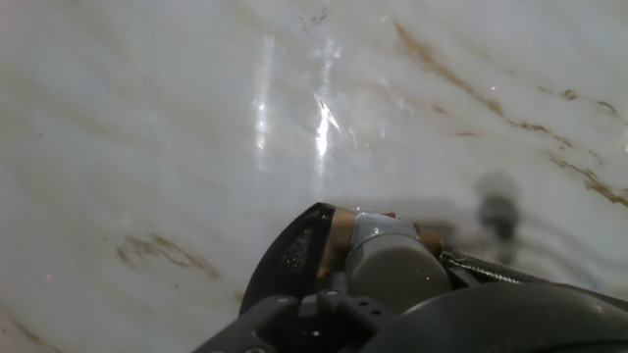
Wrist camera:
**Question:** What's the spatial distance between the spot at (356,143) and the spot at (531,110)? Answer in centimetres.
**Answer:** 12.4 cm

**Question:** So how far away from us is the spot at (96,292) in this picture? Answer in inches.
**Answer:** 12.4 in

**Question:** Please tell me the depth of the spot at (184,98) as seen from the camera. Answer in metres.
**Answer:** 0.313 m

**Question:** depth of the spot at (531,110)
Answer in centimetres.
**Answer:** 31.2 cm

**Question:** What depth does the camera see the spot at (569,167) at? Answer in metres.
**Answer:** 0.312 m

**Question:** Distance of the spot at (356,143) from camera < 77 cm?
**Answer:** yes

